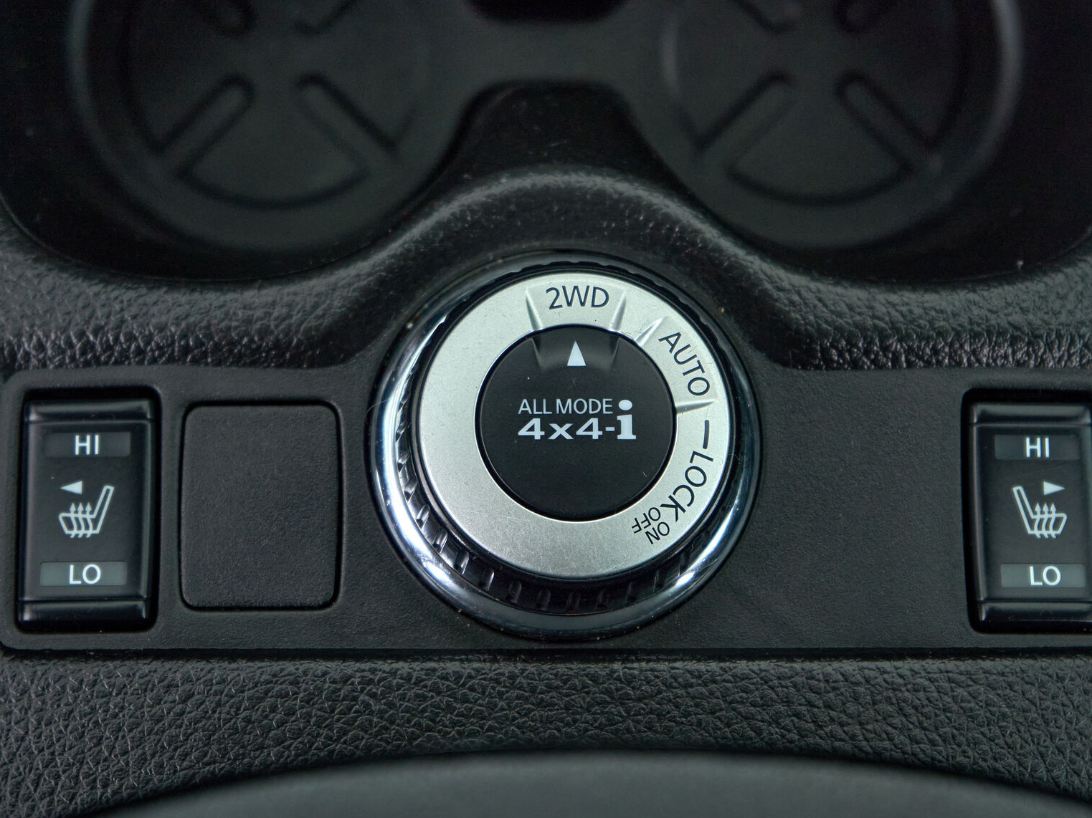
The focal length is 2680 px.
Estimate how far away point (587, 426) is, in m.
0.399
